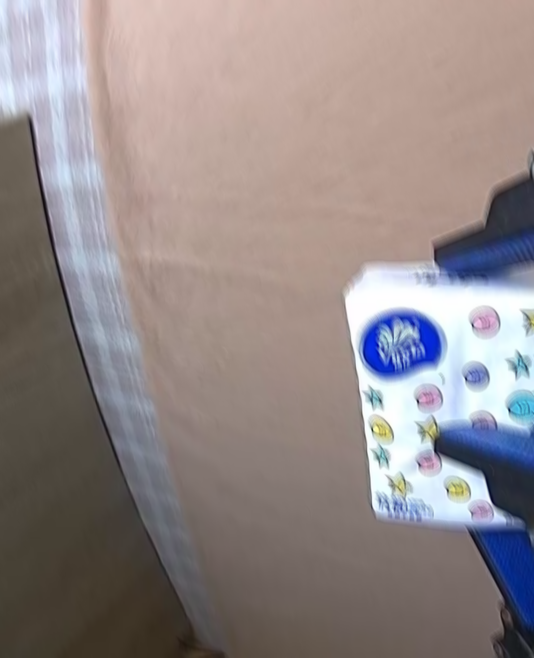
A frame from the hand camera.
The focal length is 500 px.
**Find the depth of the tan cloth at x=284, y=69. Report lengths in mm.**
156 millimeters

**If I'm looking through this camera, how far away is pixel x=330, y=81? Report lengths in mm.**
151 millimeters

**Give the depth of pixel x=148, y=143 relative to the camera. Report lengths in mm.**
194 millimeters

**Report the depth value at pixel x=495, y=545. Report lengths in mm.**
122 millimeters

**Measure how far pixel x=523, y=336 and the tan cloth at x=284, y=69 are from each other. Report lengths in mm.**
119 millimeters

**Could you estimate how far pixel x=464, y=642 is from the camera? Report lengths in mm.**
300 millimeters

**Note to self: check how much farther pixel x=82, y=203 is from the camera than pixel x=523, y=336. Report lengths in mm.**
134 millimeters

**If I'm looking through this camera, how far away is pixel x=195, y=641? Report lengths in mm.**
551 millimeters

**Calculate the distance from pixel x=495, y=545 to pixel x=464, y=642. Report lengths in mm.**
261 millimeters

